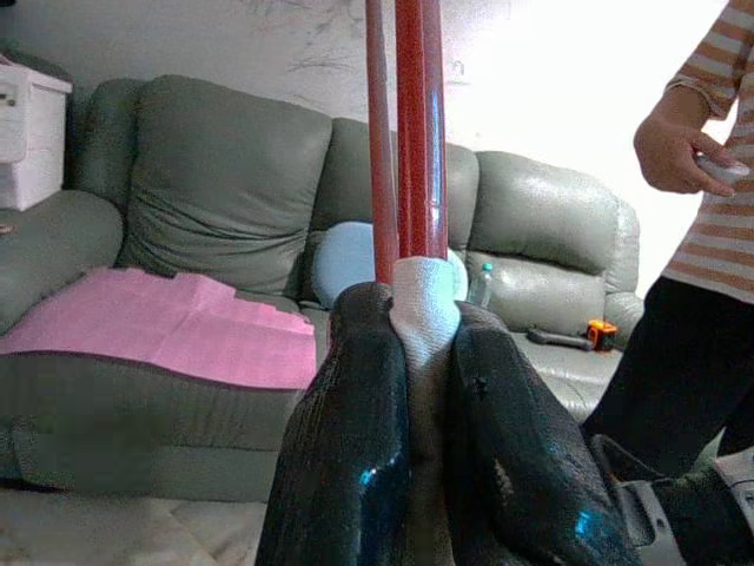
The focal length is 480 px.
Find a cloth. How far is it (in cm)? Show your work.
Pixel: (184, 323)
Edges: (37, 305), (315, 343)
Apparent size = √((315 − 37)² + (343 − 305)²) = 281 px
Physical size ≈ 56.1 cm
Distance from the camera = focal length × physical size ÷ apparent size = 480 × 56.1 ÷ 281 = 95.8 cm
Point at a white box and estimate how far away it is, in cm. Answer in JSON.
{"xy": [32, 97], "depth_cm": 99.2}
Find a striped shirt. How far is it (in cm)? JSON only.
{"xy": [713, 260], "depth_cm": 78.9}
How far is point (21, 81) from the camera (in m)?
0.92
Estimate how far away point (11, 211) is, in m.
1.03
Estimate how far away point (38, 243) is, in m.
1.00
